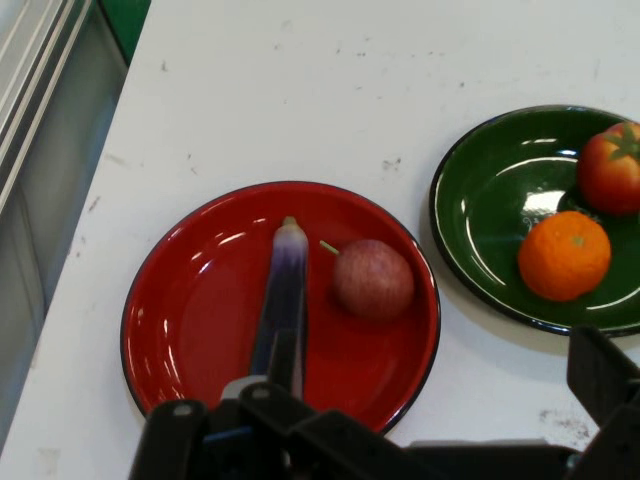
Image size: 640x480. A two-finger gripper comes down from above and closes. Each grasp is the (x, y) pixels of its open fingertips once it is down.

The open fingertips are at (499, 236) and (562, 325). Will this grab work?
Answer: No

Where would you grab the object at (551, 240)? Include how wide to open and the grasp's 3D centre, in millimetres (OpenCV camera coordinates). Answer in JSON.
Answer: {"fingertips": [[508, 239], [616, 285]], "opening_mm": 85, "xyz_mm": [188, 18, 477]}

